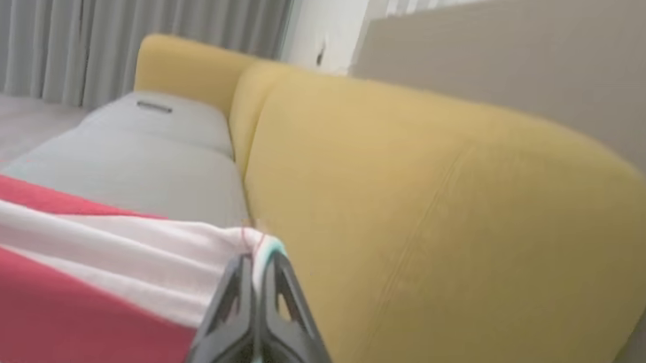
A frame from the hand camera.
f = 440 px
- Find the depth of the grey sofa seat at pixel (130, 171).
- 933 millimetres
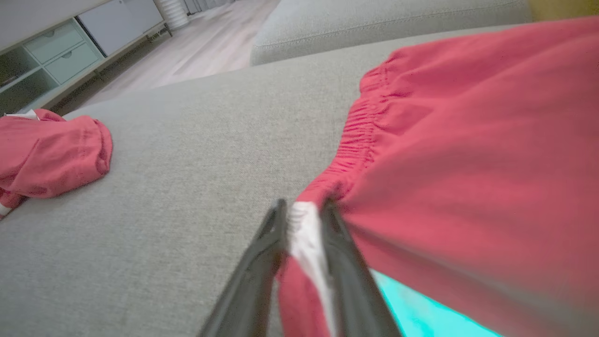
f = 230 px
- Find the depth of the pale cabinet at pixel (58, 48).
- 1536 millimetres
